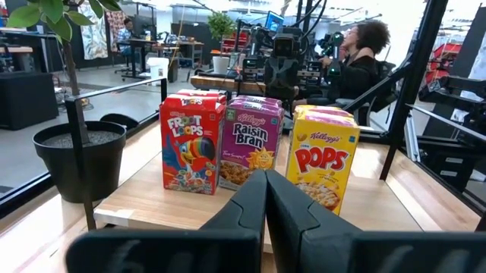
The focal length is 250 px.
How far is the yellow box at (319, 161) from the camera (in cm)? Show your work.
Real size ≈ 7.8 cm
Edge pixels: (288, 155), (350, 167)
Apparent size = √((350 − 288)² + (167 − 155)²) = 63 px
Depth = focal length × real size ÷ apparent size = 250 × 7.8 ÷ 63 = 31.0 cm
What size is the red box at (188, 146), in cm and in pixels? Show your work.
Real size ≈ 13.0 cm
Edge pixels: (184, 190), (193, 96)
Apparent size = √((193 − 184)² + (190 − 96)²) = 94 px
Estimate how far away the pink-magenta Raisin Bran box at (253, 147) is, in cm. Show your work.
Real size ≈ 7.5 cm
Edge pixels: (223, 142), (277, 151)
Apparent size = √((277 − 223)² + (151 − 142)²) = 55 px
Depth = focal length × real size ÷ apparent size = 250 × 7.5 ÷ 55 = 34.1 cm
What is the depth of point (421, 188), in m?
0.50
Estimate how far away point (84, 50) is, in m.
4.92
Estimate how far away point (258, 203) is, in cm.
7.2
